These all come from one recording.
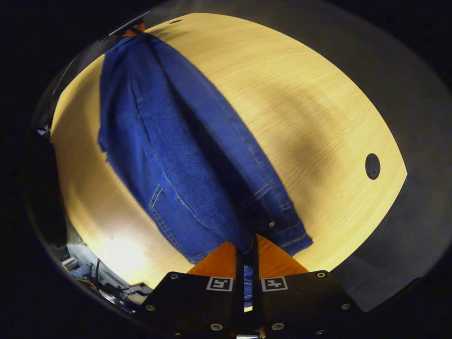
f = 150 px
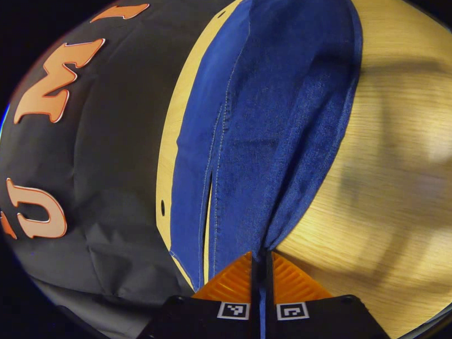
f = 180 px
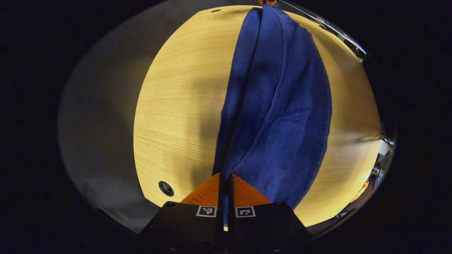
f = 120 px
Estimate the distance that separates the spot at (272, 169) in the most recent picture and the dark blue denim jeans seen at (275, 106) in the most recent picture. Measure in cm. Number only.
11.9

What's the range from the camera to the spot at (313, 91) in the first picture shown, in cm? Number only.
18.2

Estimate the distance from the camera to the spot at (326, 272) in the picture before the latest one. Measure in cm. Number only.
9.4

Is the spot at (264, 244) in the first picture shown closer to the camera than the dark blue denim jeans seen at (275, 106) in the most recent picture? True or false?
True

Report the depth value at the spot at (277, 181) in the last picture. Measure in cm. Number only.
16.5

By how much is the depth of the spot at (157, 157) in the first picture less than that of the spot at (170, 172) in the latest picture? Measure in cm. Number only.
7.3

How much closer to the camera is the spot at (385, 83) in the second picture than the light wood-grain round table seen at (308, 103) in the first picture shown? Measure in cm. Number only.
11.3

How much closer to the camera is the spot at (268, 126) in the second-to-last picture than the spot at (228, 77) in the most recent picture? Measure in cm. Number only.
3.9

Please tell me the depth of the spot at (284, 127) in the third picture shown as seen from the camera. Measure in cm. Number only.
16.6

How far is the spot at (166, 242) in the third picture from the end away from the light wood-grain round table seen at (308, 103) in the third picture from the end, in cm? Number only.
31.5

